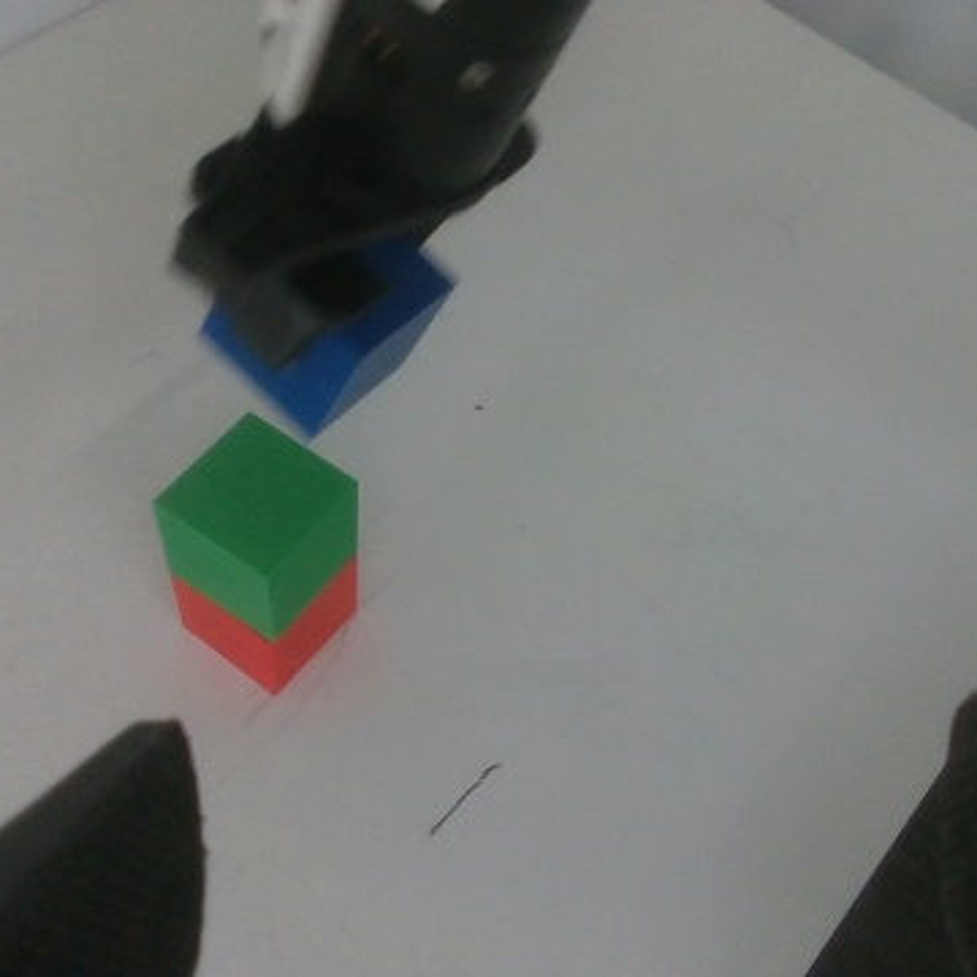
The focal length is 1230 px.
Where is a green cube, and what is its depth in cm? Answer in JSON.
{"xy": [259, 511], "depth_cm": 41.7}
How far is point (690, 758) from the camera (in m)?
0.51
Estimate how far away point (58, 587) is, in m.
0.53
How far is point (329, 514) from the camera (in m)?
0.42
